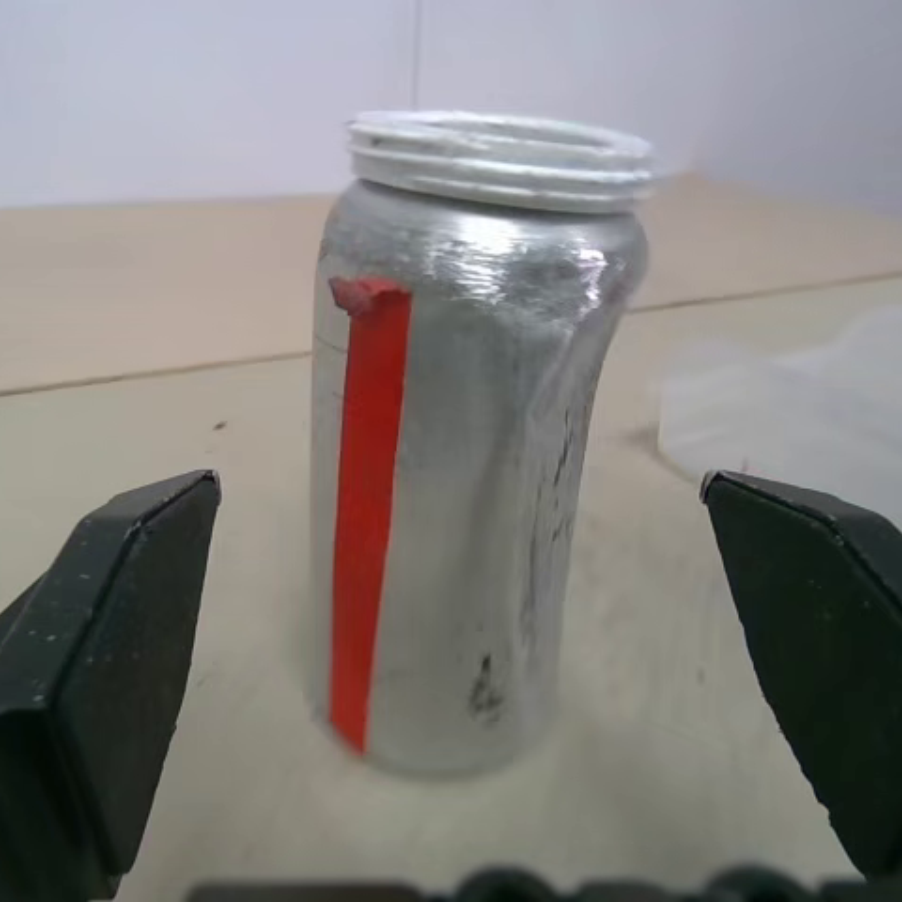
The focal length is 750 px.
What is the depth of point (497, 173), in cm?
9.9
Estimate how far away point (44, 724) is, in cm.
5.7
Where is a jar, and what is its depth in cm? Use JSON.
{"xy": [474, 442], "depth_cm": 11.2}
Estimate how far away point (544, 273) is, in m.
0.102
